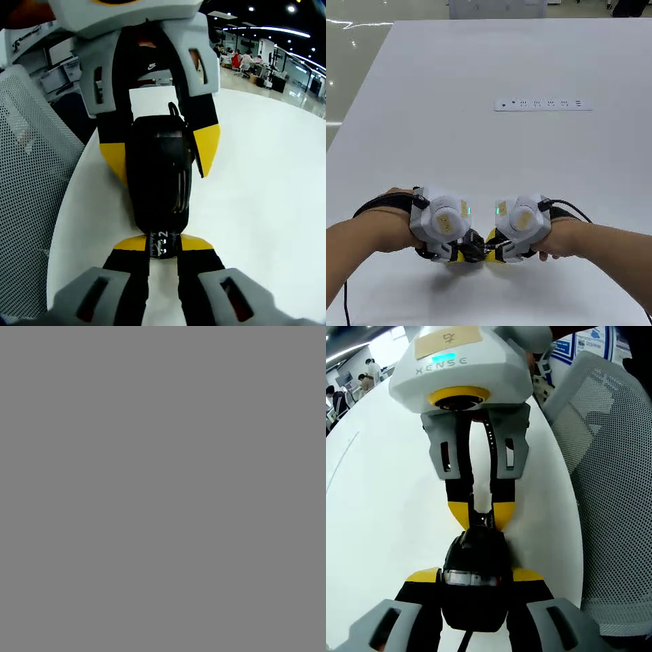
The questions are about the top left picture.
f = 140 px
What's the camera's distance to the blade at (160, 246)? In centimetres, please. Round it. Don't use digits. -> Ten centimetres.
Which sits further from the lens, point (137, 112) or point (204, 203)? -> Point (137, 112).
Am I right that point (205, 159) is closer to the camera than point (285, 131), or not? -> Yes.
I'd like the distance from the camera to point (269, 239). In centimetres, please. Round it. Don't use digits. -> Eleven centimetres.
